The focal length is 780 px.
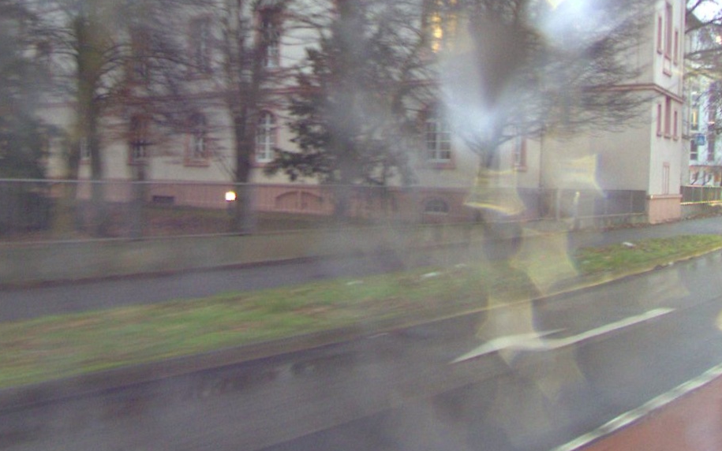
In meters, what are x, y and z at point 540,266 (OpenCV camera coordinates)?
(2.88, 0.64, 13.60)

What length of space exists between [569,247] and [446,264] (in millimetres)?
5085

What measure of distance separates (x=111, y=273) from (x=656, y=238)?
14864 millimetres

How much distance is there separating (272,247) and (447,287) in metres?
3.57

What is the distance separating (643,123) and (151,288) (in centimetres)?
2383

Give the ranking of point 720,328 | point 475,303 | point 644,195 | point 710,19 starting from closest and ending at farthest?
point 720,328, point 475,303, point 644,195, point 710,19

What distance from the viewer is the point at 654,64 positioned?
96.0 feet

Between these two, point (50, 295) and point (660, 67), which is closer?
point (50, 295)

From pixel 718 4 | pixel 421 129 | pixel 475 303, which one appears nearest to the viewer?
pixel 475 303

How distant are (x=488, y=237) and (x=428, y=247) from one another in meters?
3.10

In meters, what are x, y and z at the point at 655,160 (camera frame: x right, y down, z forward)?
(10.10, -2.25, 29.39)

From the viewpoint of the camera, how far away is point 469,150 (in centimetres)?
2810

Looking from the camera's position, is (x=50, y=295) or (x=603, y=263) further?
(x=603, y=263)

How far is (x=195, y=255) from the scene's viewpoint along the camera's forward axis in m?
11.7

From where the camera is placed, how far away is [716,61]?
37.7m

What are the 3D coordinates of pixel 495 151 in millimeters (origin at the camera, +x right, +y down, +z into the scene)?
(3576, -1974, 22255)

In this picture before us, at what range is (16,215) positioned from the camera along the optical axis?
15529mm

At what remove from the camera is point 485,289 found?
35.2 feet

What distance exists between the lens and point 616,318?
948 cm

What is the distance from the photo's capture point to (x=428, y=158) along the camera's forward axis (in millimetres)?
29010

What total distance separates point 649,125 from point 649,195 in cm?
236

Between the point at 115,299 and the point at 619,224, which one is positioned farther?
the point at 619,224

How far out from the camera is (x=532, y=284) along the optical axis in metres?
11.5
